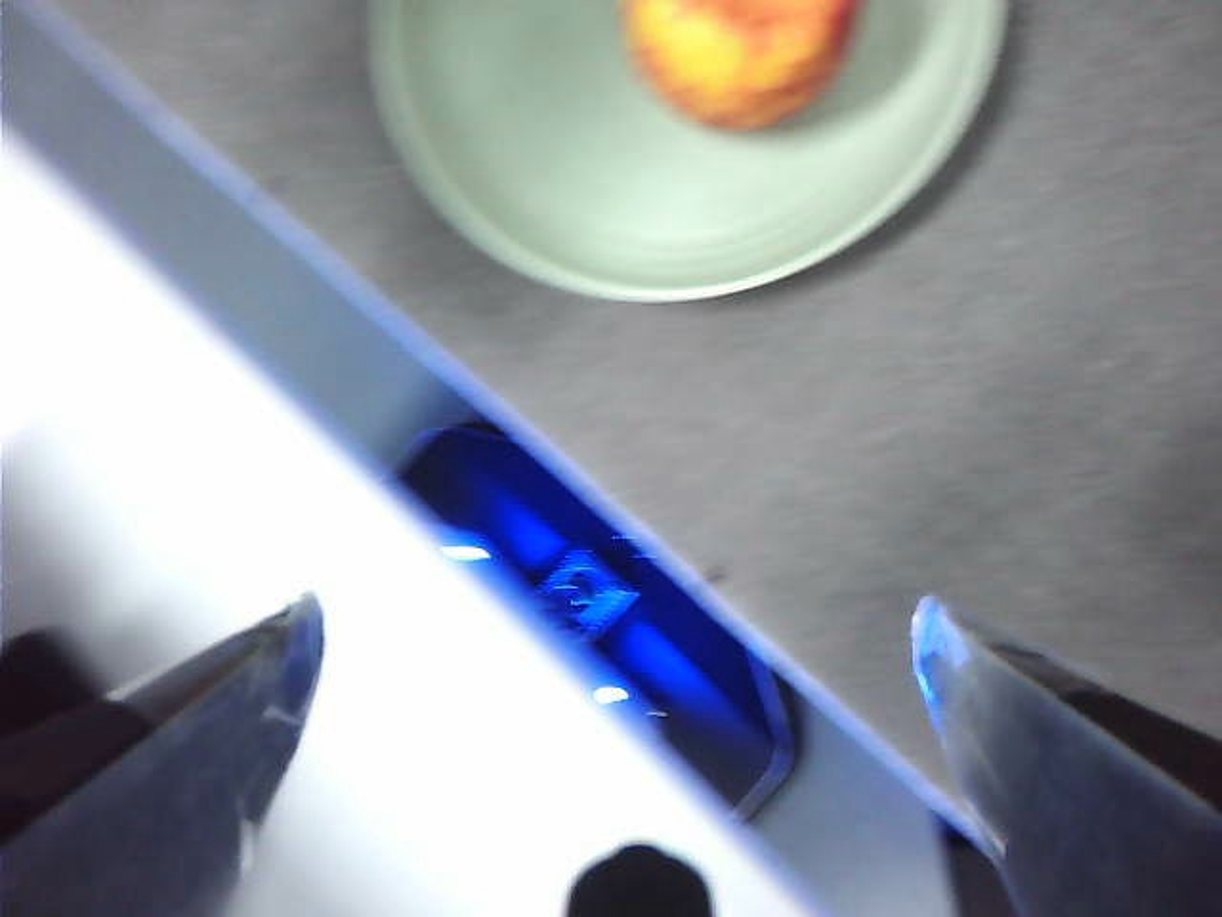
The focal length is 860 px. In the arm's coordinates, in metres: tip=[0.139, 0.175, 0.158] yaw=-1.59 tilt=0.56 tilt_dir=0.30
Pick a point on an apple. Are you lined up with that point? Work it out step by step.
Apple: pixel (739, 65)
Spot straight below the gripper: (711, 608)
Offset right in the picture ~ 0.014 m
Offset up in the picture ~ 0.148 m
Picture right, in the arm's axes = (cos(yaw), sin(yaw)) = (cos(-1.59), sin(-1.59)) = (-0.019, -1.000)
Picture up, in the arm's axes = (-sin(yaw), cos(yaw)) = (1.000, -0.019)
Move = offset right * picture right + offset up * picture up = 0.014 * (-0.019, -1.000) + 0.148 * (1.000, -0.019) = (0.148, -0.017) m
New position = tip + move = (0.139, 0.175) + (0.148, -0.017) = (0.287, 0.158) m
Length of the move = sqrt(0.148**2 + (-0.017)**2) = 0.149 m
Lined up (within 0.02 m)? 0.149 >= 0.02, so no
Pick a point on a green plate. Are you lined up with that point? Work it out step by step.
Green plate: pixel (520, 113)
Spot straight below the gripper: (711, 608)
Offset right in the picture ~ -0.067 m
Offset up in the picture ~ 0.175 m
Picture right, in the arm's axes = (cos(yaw), sin(yaw)) = (cos(-1.59), sin(-1.59)) = (-0.019, -1.000)
Picture up, in the arm's axes = (-sin(yaw), cos(yaw)) = (1.000, -0.019)
Move = offset right * picture right + offset up * picture up = -0.067 * (-0.019, -1.000) + 0.175 * (1.000, -0.019) = (0.176, 0.064) m
New position = tip + move = (0.139, 0.175) + (0.176, 0.064) = (0.315, 0.239) m
Length of the move = sqrt(0.176**2 + 0.064**2) = 0.187 m
Lined up (within 0.02 m)? 0.187 >= 0.02, so no
